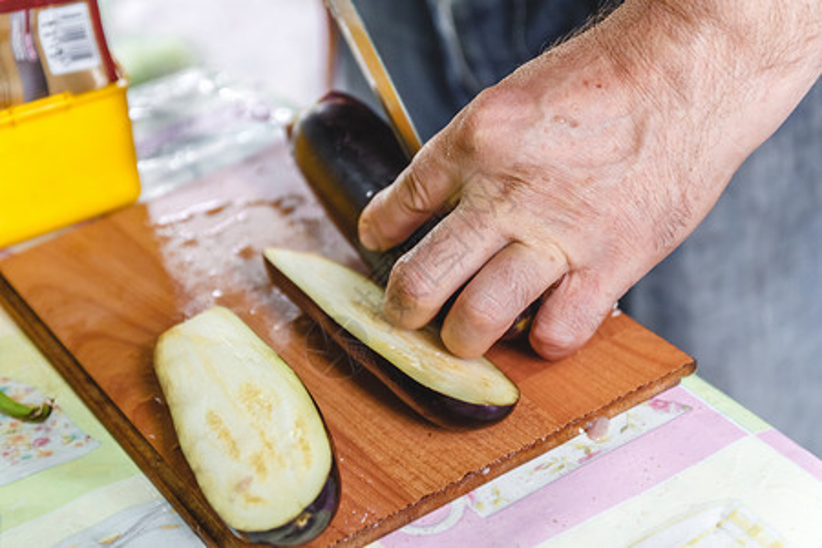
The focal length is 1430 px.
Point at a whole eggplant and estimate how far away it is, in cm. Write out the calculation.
Pixel: (358, 176)
Edge pixels: (307, 110), (505, 338)
Size in the image = sqrt((505 - 307)^2 + (338 - 110)^2) = 302 px
Real size: about 13.3 cm
Depth = focal length * real size / size in the image = 1430 * 13.3 / 302 = 63.0 cm
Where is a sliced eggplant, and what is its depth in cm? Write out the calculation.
Pixel: (391, 344)
Edge pixels: (265, 251), (499, 419)
Size in the image = sqrt((499 - 265)^2 + (419 - 251)^2) = 288 px
Real size: about 10.8 cm
Depth = focal length * real size / size in the image = 1430 * 10.8 / 288 = 53.6 cm
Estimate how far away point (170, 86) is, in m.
0.774
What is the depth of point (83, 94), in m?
0.607
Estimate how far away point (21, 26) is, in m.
0.576
